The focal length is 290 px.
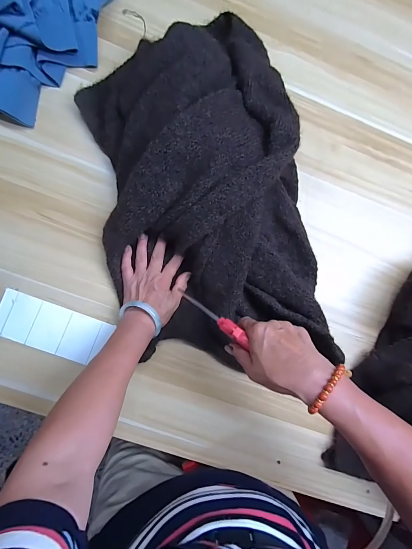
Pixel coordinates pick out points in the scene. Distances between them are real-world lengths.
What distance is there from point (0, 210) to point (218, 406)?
1.635ft

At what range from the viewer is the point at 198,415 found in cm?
51.2

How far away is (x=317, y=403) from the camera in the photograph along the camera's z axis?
0.947 feet

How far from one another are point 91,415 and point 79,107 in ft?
1.541

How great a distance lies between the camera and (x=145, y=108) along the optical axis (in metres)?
0.440

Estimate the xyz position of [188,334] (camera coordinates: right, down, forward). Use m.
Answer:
(-0.029, 0.102, 0.496)

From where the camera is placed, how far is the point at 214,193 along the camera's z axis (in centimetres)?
42.5

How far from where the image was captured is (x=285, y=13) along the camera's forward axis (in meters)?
0.554

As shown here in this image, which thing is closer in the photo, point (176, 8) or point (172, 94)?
point (172, 94)

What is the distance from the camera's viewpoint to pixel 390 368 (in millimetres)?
485

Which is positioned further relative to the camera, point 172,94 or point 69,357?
point 69,357

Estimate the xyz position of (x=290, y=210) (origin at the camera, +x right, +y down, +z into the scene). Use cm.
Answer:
(14.1, -10.6, 48.8)

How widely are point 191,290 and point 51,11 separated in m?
0.497

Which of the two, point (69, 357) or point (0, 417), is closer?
point (69, 357)

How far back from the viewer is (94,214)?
495 mm

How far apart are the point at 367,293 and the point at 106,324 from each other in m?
0.480

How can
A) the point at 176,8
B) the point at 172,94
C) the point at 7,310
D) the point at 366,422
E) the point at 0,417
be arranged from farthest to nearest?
1. the point at 0,417
2. the point at 176,8
3. the point at 7,310
4. the point at 172,94
5. the point at 366,422

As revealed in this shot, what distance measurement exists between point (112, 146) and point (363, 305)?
52.5cm

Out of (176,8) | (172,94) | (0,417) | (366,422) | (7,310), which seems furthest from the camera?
(0,417)

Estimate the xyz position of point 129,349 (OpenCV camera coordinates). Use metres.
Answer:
(-0.104, 0.102, 0.400)

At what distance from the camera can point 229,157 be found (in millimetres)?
433

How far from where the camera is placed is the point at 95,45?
502mm

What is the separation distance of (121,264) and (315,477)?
501mm
